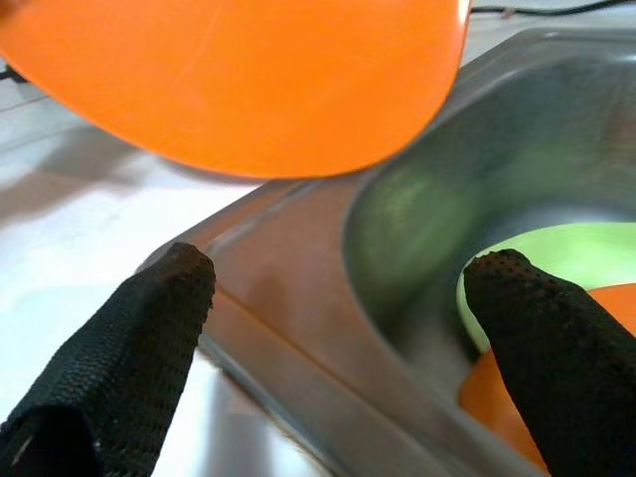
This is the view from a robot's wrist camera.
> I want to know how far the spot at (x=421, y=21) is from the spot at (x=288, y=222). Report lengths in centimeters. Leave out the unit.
13.8
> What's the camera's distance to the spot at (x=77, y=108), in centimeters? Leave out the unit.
17.6
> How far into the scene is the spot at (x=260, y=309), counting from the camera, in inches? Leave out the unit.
5.4
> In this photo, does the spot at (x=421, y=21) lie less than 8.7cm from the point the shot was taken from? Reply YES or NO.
NO
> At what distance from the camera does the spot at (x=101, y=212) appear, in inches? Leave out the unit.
8.9
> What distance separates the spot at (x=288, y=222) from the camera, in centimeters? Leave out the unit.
18.1
